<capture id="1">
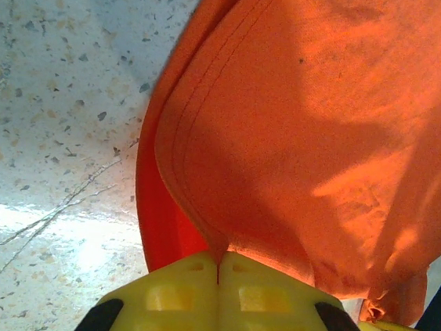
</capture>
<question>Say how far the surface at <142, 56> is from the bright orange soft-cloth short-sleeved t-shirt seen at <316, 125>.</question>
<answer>0.115 m</answer>
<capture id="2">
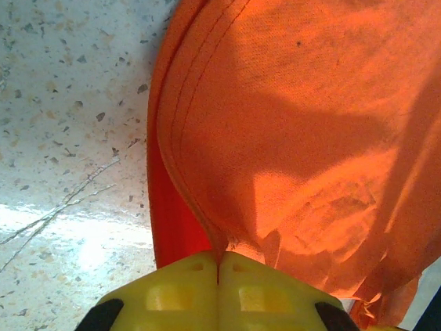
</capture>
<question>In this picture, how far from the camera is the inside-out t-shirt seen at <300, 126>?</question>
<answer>0.177 m</answer>
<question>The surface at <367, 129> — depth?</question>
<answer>0.223 m</answer>
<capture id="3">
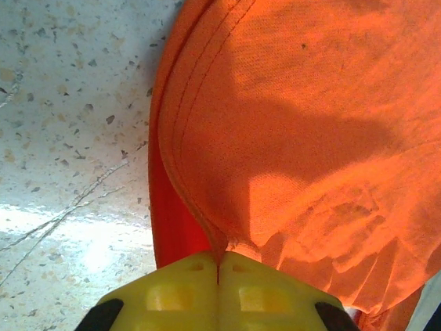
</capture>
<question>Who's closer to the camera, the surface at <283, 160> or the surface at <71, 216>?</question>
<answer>The surface at <71, 216></answer>
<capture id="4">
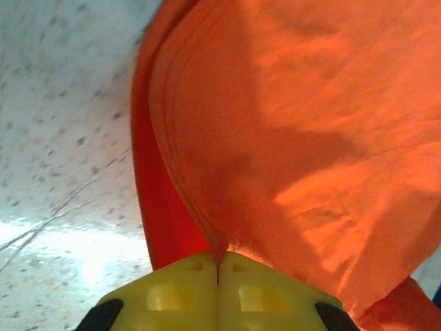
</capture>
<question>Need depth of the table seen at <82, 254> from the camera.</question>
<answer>0.149 m</answer>
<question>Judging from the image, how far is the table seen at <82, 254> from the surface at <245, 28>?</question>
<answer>0.138 m</answer>
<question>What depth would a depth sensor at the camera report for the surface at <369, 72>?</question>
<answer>0.221 m</answer>
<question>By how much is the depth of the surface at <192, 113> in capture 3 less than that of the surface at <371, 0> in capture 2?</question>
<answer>0.037 m</answer>
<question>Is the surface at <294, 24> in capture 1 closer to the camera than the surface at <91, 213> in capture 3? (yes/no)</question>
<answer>No</answer>
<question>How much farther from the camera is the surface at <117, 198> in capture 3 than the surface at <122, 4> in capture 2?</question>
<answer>0.027 m</answer>
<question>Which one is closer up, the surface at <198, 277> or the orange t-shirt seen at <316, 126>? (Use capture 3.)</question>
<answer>The surface at <198, 277></answer>
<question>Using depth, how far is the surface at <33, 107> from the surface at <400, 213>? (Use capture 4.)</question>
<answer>0.348 m</answer>
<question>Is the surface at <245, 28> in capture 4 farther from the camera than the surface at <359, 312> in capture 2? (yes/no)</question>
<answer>No</answer>
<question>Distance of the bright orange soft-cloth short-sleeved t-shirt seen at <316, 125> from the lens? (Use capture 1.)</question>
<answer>0.183 m</answer>
